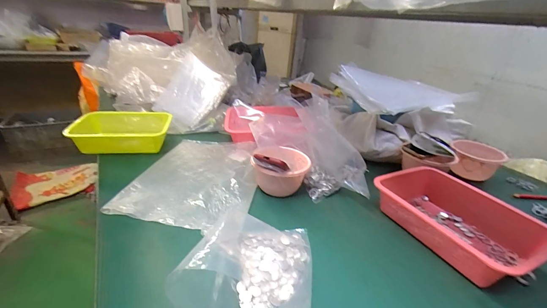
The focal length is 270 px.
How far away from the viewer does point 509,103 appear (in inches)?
69.77

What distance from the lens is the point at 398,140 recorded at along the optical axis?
0.86m

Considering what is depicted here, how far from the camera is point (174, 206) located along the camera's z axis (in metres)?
0.62

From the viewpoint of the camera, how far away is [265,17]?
2476mm

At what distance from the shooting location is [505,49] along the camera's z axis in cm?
164.5

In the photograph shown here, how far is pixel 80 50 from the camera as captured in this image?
2262 mm

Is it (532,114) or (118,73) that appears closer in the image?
(118,73)

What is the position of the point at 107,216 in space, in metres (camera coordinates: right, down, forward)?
(-0.351, 0.133, 0.569)

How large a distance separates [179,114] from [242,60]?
1.108 feet

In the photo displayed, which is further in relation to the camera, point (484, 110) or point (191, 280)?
point (484, 110)

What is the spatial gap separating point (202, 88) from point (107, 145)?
37.8 centimetres

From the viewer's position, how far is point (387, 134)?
2.867 ft

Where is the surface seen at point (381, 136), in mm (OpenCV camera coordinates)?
(350, -58, 870)

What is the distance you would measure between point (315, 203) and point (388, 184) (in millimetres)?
186

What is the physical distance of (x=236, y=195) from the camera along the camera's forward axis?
0.65 meters

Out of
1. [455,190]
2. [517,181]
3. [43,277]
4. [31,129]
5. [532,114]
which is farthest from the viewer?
[31,129]

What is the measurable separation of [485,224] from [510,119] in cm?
165.0

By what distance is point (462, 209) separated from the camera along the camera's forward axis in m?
0.67

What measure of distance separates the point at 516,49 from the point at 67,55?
320.6 cm

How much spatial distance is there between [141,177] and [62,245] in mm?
1108

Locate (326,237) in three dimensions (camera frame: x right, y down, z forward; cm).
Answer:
(11.7, 18.4, 59.7)

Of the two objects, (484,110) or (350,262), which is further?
(484,110)

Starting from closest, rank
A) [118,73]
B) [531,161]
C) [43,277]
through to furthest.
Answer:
[118,73]
[43,277]
[531,161]
